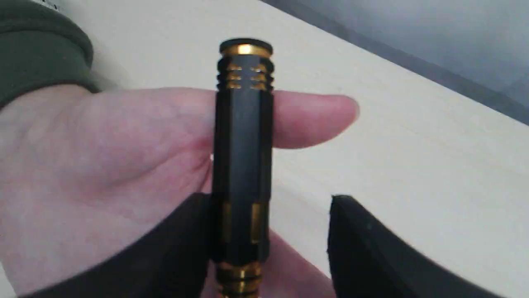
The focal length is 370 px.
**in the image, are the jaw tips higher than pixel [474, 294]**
yes

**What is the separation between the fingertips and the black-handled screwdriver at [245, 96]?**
4.3 cm

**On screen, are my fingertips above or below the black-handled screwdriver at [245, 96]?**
below

